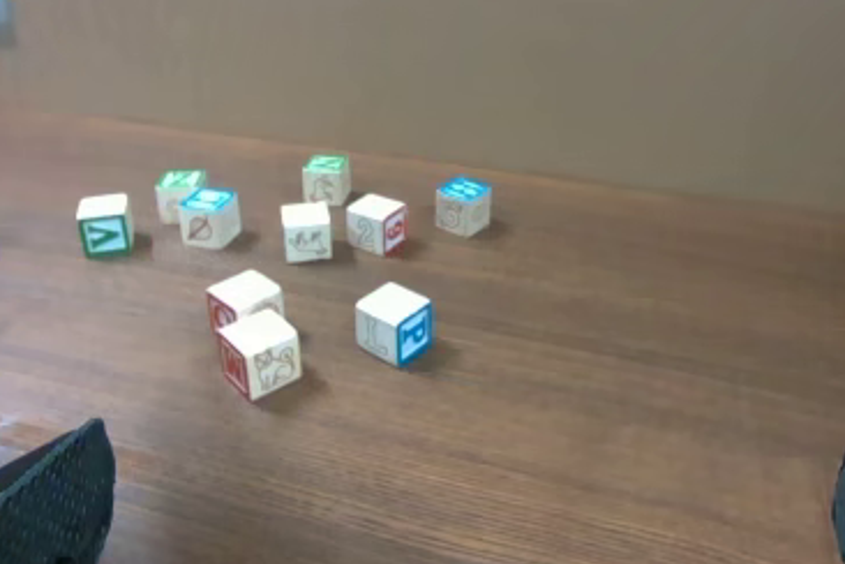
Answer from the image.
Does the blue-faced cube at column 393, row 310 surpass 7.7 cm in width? No
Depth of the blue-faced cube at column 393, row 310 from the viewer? 39.8 cm
